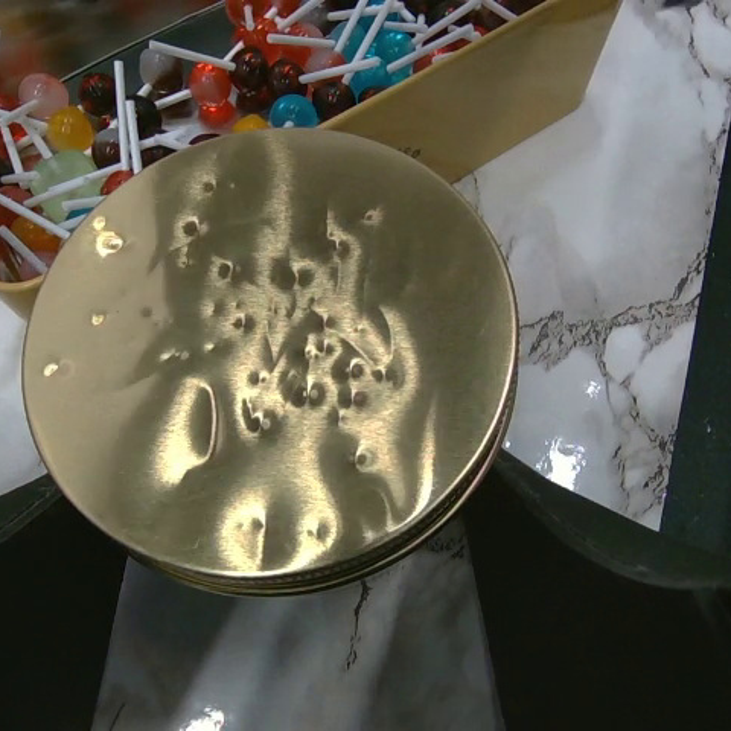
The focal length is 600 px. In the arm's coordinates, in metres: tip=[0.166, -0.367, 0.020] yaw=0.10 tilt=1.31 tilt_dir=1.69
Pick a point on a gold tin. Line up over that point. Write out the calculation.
Gold tin: at (270, 373)
Spot straight below the gripper: (304, 447)
Gap right in the image ≈ 0.001 m
Gap up in the image ≈ -0.007 m (as if seen from straight overhead; perspective puts the point's pixel above the landing spot)
Image right, in the arm's axes = (cos(yaw), sin(yaw)) = (cos(0.10), sin(0.10)) = (0.995, 0.100)
Image up, in the arm's axes = (-sin(yaw), cos(yaw)) = (-0.100, 0.995)
Move = gap right × image right + gap up × image up = 0.001 × (0.995, 0.100) + (-0.007) × (-0.100, 0.995) = (0.002, -0.007) m
Goal = tip + move = (0.166, -0.367) + (0.002, -0.007) = (0.168, -0.374) m
Distance to move = √(0.002² + (-0.007)²) = 0.007 m
Lined up before the move (within 0.02 m)? 0.007 < 0.02, so yes
